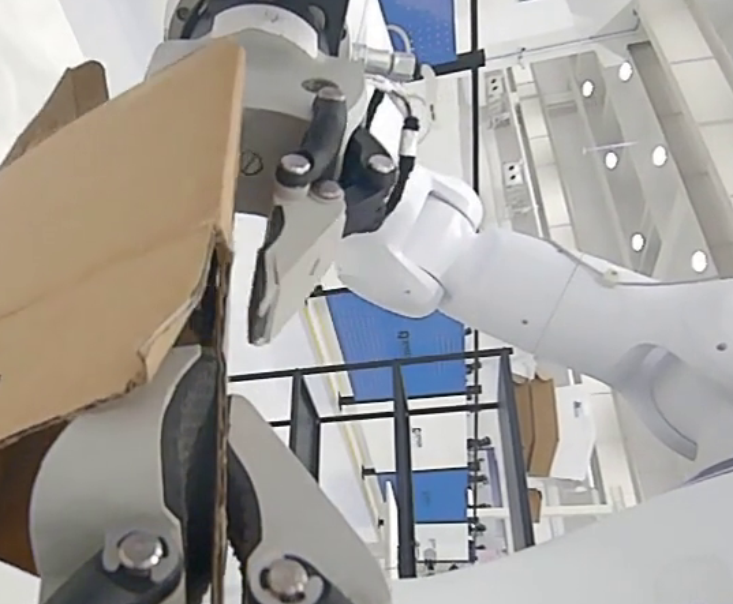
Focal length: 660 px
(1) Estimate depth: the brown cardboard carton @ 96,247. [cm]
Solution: 12 centimetres
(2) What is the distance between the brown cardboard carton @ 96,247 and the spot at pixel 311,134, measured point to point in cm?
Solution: 9 centimetres
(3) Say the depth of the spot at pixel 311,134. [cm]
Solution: 19 centimetres
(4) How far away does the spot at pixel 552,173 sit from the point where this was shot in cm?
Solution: 607 centimetres
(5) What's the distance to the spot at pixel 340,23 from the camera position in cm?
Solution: 26 centimetres
